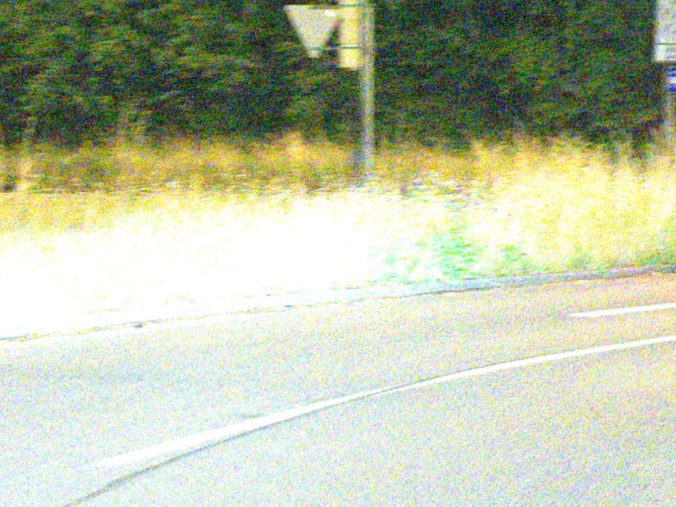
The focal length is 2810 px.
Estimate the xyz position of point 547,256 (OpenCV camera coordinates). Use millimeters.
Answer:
(1918, 25, 25887)

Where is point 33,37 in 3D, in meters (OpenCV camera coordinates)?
(-8.37, -5.89, 76.78)

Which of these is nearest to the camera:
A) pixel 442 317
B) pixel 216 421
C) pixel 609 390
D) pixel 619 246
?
pixel 216 421

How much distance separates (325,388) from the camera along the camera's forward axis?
16208mm

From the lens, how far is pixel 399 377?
17.0 metres

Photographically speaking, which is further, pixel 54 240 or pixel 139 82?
pixel 139 82

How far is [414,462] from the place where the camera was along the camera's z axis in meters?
13.0

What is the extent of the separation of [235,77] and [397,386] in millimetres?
56722

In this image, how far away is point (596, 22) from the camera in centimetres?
6762

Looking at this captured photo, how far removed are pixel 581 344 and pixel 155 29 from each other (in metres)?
55.3

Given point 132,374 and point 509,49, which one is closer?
point 132,374

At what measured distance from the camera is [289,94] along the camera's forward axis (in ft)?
239

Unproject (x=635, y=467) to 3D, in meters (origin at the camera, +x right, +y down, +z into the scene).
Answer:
(1.38, 0.99, 13.18)

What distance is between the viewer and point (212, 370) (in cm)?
1704

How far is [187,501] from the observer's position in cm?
1138

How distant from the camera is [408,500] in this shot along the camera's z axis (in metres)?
11.7

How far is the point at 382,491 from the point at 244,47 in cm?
6183

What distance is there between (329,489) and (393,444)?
5.86 feet

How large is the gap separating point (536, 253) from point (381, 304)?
3.11 m

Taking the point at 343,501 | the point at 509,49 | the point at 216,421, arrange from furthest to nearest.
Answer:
the point at 509,49 → the point at 216,421 → the point at 343,501

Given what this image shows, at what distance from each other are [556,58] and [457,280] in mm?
44291

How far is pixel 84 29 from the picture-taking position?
7584 cm

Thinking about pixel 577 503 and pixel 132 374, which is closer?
pixel 577 503
